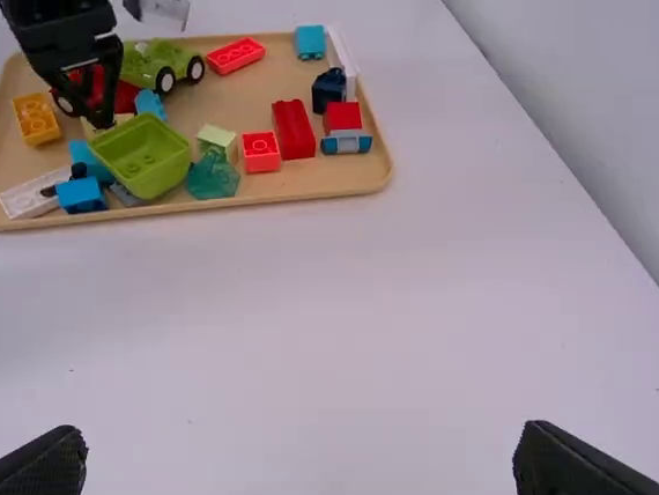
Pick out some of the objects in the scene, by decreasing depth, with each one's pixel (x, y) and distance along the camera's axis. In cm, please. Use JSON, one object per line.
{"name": "blue toy brick", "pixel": [309, 41], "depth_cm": 52.0}
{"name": "red toy brick", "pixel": [224, 60], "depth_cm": 50.3}
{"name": "white toy brick", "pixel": [339, 53], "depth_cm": 47.4}
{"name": "dark blue toy block", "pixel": [330, 86], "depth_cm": 45.0}
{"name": "green toy car", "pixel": [156, 65], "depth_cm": 44.3}
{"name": "red toy brick", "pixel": [338, 116], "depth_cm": 43.7}
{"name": "red toy brick", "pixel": [295, 134], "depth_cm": 42.9}
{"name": "blue toy brick", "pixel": [146, 101], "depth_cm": 42.6}
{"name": "yellow toy brick", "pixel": [37, 123], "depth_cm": 42.0}
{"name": "red toy brick", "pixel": [260, 150], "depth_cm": 41.2}
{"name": "light green block", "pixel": [209, 137], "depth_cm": 40.4}
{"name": "green plastic container", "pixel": [142, 153], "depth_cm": 40.3}
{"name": "teal plastic block", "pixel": [212, 177], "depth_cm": 40.0}
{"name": "blue toy brick", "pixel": [79, 149], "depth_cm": 38.7}
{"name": "blue toy brick", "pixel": [80, 196], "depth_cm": 36.0}

